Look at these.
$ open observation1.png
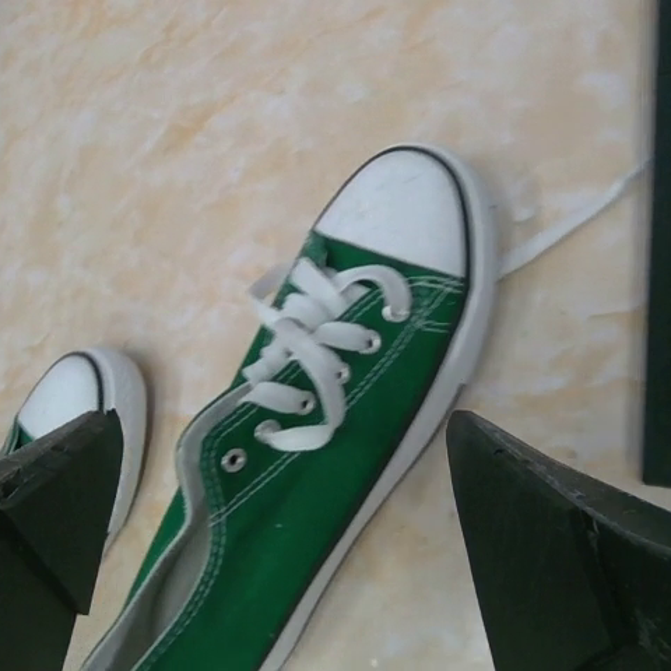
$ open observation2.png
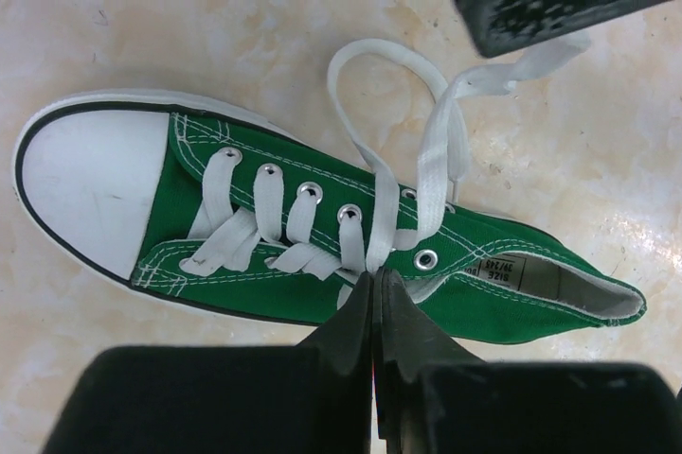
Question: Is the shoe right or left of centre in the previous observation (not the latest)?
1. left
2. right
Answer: 1

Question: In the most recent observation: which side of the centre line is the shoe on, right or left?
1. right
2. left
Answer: 2

